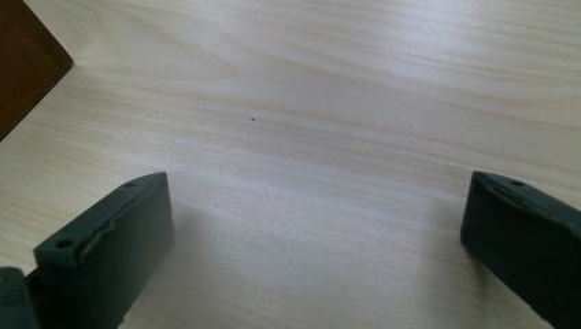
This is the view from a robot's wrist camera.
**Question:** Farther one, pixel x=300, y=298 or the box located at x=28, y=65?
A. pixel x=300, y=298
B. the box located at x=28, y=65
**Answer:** B

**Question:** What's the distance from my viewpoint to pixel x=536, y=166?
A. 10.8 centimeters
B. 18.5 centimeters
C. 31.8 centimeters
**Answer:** A

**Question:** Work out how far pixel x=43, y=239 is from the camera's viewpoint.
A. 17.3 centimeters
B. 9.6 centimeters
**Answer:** B

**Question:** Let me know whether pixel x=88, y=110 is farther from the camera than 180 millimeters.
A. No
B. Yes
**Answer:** A

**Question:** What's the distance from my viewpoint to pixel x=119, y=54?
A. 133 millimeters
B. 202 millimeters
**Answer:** A

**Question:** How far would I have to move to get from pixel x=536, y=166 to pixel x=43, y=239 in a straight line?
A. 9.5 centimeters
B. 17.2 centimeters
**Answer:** B

